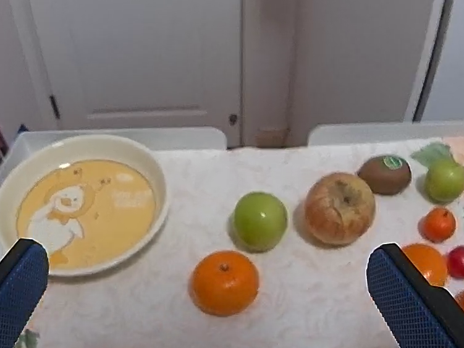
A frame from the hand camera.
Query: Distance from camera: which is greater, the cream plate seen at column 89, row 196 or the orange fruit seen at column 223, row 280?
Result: The cream plate.
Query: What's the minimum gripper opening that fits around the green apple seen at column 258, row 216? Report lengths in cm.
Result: Around 5.2cm.
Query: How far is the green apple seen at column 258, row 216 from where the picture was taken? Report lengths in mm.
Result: Around 340mm.
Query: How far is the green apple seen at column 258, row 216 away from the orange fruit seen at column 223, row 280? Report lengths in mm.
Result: Around 73mm.
